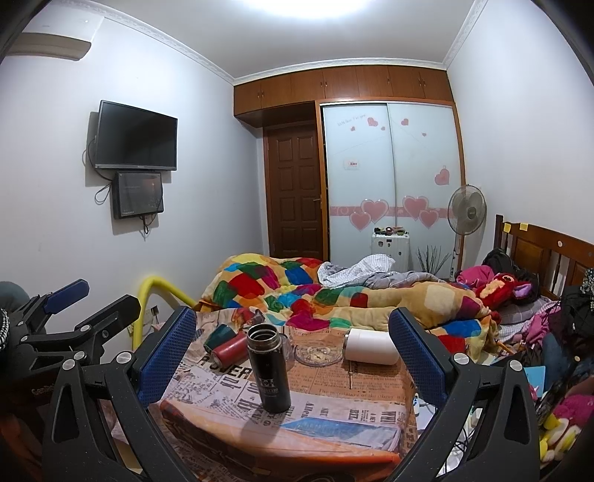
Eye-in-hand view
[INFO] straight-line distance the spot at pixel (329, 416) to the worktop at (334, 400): 4 cm.
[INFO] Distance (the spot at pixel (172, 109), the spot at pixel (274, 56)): 124 cm.
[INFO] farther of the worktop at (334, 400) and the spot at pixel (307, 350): The spot at pixel (307, 350).
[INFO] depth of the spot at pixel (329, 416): 37 cm.
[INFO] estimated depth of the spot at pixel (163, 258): 158 cm.
